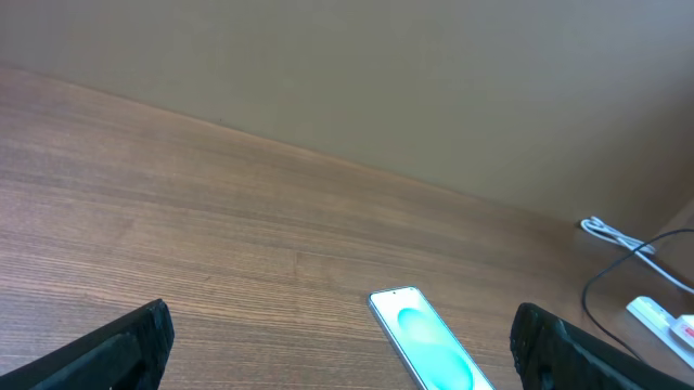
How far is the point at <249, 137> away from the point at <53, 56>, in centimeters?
28.5 centimeters
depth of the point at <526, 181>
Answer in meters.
0.746 meters
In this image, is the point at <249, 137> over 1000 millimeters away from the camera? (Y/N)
N
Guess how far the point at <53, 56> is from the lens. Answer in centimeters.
48.8 centimeters
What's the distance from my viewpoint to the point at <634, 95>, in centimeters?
67.2 centimeters
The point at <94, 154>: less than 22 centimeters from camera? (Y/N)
N
